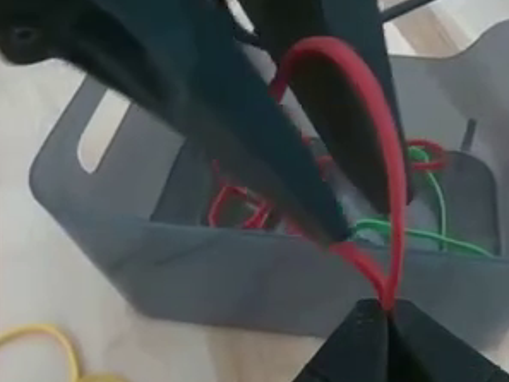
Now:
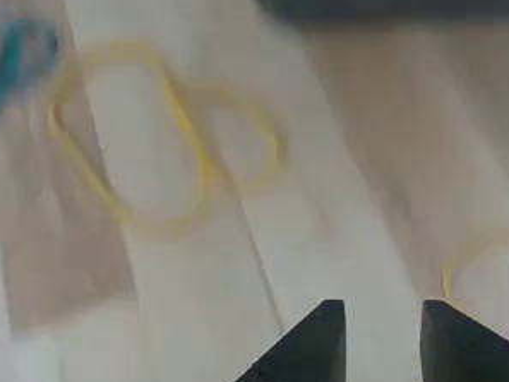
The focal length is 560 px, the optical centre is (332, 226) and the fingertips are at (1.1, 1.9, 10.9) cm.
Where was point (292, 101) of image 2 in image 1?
out of view
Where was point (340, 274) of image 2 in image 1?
out of view
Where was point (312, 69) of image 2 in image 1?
[211, 357]
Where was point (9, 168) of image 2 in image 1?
out of view
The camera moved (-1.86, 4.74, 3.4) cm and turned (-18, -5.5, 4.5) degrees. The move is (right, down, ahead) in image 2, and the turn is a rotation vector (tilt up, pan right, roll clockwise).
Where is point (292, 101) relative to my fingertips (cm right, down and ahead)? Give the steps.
Match in image 1: out of view, so can't triangulate
Estimated depth ~ 21.3 cm
Right of the camera = (x - centre x) * depth / focal length = (292 - 332) * 21.3 / 560 = -1.5 cm
Down from the camera = (y - centre y) * depth / focal length = (101 - 226) * 21.3 / 560 = -4.8 cm
Offset = (right, down, depth) - fingertips = (-1.5, -4.8, 21.3) - (1.1, 1.9, 10.9) = (-2.6, -6.7, 10.4) cm
Between the fingers? no
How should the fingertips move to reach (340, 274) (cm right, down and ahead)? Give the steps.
Match in image 1: out of view, so can't triangulate
Estimated depth ~ 18.8 cm
Right of the camera = (x - centre x) * depth / focal length = (340 - 332) * 18.8 / 560 = 0.3 cm
Down from the camera = (y - centre y) * depth / focal length = (274 - 226) * 18.8 / 560 = 1.6 cm
Offset = (right, down, depth) - fingertips = (0.3, 1.6, 18.8) - (1.1, 1.9, 10.9) = (-0.8, -0.3, 7.9) cm
Between the fingers? no
